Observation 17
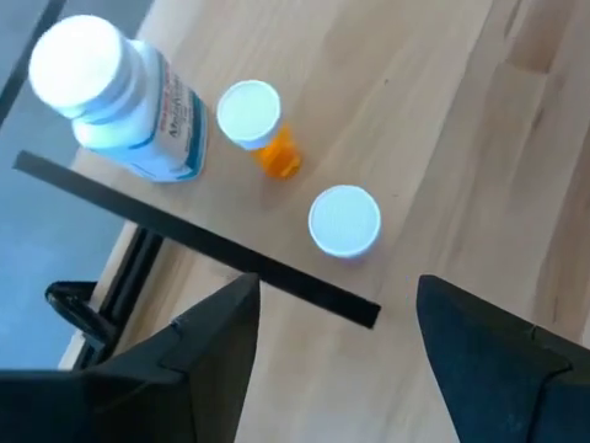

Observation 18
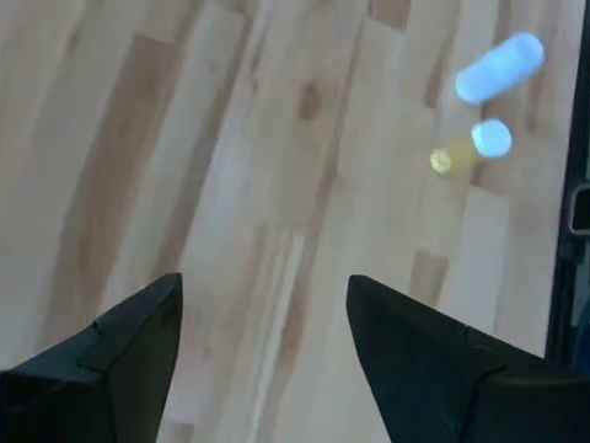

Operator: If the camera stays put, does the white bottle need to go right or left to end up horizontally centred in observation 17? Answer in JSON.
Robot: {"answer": "right"}
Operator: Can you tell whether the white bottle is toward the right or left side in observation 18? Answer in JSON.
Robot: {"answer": "right"}
